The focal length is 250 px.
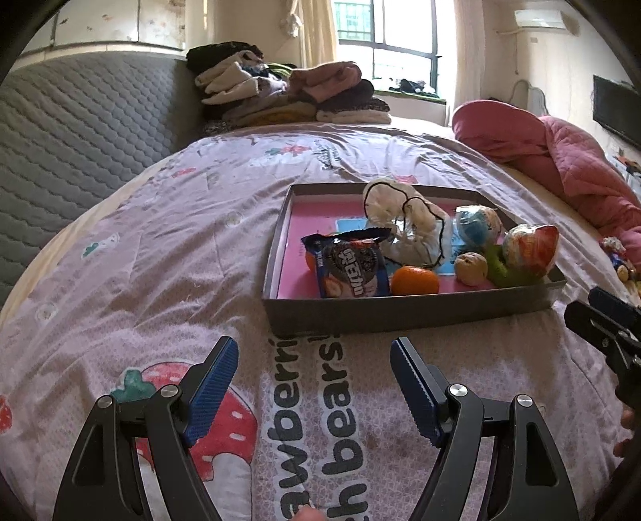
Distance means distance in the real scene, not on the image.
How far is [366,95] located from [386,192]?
1.104 meters

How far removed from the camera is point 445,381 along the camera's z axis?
0.078 metres

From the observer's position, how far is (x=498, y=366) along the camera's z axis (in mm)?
139

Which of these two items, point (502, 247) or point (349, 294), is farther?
point (502, 247)

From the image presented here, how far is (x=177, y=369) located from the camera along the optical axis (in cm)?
14.8

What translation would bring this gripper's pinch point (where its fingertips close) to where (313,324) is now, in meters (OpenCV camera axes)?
(-0.002, 0.000, 0.044)

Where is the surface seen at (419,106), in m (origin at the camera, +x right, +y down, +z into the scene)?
(1.191, -1.954, 2.198)

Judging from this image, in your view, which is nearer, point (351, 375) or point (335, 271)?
point (351, 375)

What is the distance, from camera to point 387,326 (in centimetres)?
17.6

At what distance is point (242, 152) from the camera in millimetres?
576

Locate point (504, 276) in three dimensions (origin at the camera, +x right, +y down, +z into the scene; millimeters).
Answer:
(178, 1, 186)

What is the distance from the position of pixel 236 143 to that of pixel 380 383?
766 mm

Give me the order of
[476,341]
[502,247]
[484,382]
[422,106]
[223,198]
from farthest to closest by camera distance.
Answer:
[422,106]
[223,198]
[502,247]
[476,341]
[484,382]

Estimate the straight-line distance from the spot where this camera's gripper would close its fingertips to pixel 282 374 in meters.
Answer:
0.044

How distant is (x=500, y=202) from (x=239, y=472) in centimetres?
52.5

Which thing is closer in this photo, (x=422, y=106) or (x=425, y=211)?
(x=425, y=211)

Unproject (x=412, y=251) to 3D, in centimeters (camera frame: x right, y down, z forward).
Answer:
(8.8, -2.2, 21.6)

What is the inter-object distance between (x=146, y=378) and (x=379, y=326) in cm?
17.7

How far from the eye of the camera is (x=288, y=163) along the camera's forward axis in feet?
1.581

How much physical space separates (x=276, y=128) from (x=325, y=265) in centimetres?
81.4

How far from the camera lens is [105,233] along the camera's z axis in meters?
0.294

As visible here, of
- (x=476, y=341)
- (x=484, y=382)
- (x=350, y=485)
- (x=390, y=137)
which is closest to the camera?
(x=350, y=485)

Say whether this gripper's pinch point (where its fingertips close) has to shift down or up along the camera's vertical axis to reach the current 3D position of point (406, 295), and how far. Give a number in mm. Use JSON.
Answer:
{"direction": "up", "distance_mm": 20}

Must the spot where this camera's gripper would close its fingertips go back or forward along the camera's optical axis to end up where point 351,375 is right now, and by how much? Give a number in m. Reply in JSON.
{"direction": "forward", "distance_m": 0.021}

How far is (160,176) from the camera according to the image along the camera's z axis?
1.635 ft

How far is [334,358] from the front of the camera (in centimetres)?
16.3

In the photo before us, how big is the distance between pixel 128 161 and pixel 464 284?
0.940 metres
